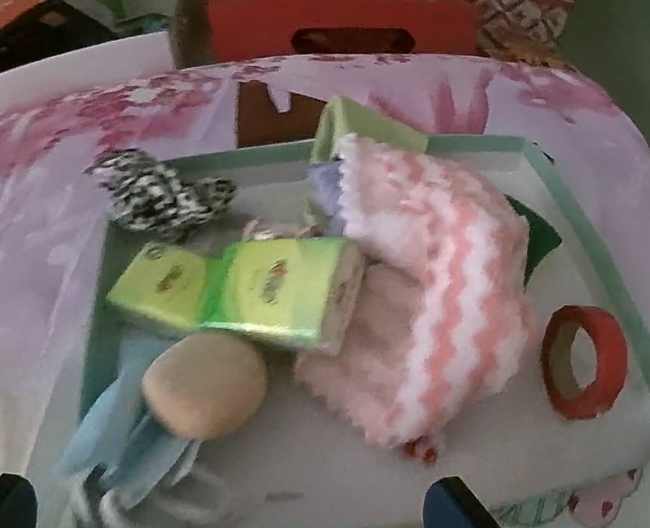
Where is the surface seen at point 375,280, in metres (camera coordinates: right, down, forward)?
(0.023, 0.007, 0.214)

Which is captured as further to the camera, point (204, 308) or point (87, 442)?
point (204, 308)

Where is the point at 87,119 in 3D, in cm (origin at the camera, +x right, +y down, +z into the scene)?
(-21.3, -14.4, 38.4)

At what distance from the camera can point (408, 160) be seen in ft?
0.75

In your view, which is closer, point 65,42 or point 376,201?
point 376,201

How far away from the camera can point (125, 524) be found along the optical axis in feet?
0.46

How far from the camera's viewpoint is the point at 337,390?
202 millimetres

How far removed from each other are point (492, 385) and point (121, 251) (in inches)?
8.14

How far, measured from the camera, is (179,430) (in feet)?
0.55

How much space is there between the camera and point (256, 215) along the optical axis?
0.970 feet

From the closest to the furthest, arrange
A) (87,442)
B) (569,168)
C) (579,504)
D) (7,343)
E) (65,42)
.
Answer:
(87,442), (579,504), (7,343), (569,168), (65,42)

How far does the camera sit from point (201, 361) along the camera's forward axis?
0.18m

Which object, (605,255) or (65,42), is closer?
(605,255)

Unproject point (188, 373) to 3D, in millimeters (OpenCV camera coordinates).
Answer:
(-54, 44, 178)

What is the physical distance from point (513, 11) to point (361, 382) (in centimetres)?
62.6

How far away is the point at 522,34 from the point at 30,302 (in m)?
0.71

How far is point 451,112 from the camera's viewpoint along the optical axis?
0.39 metres

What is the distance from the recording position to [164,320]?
21.5 centimetres

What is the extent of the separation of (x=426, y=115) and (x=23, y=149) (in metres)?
0.36

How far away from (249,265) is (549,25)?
0.66 metres

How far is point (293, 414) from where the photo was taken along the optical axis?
21.1 cm

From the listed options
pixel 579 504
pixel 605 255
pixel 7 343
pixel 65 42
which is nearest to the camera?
pixel 579 504

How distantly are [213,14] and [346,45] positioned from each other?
6.21 inches
